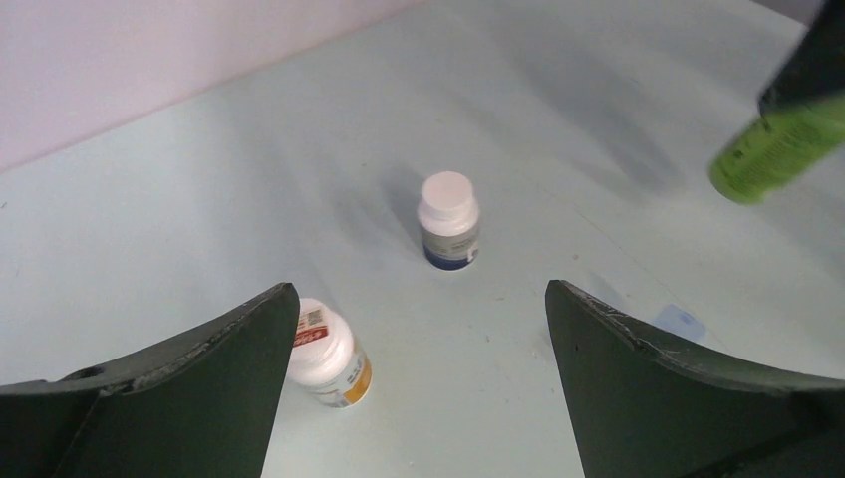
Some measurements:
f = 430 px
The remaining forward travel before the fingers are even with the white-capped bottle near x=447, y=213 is 0.142 m.
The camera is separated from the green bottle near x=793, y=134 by 0.278 m.
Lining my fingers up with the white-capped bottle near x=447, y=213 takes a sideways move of 0.019 m to the right.
